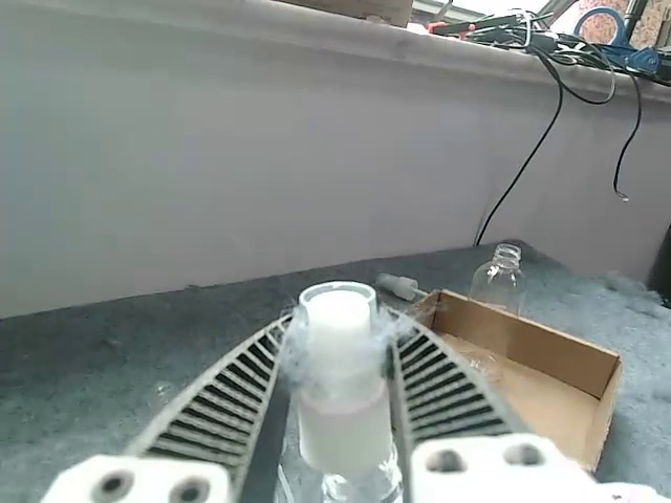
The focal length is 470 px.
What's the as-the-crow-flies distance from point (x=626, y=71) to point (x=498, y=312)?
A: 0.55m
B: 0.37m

A: 0.55m

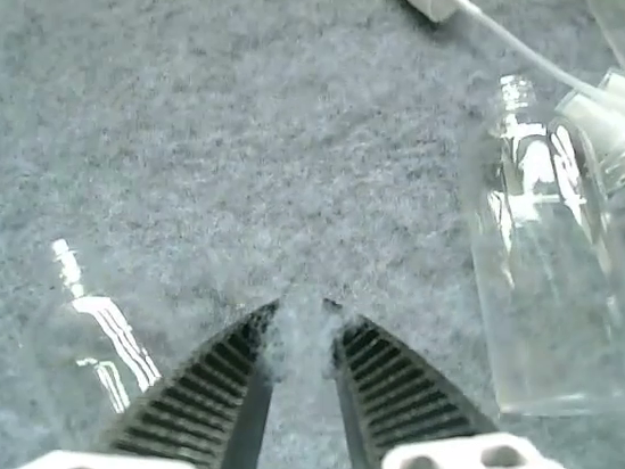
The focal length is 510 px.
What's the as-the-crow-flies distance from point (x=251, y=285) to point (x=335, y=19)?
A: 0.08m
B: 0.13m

B: 0.13m

